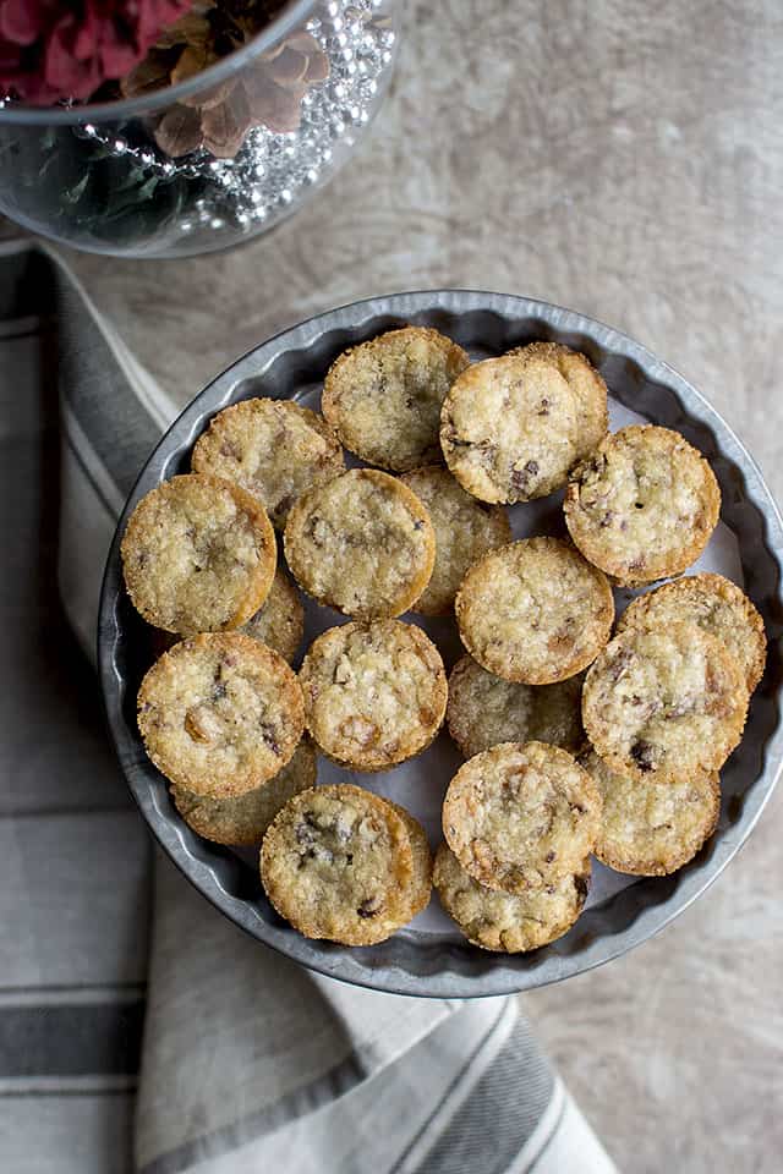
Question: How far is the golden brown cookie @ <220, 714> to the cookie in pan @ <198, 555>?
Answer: About 2.1 in

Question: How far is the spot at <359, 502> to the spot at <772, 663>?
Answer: About 6.0 in

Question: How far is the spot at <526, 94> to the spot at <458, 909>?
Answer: About 13.5 in

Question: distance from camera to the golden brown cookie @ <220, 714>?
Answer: About 24.3 in

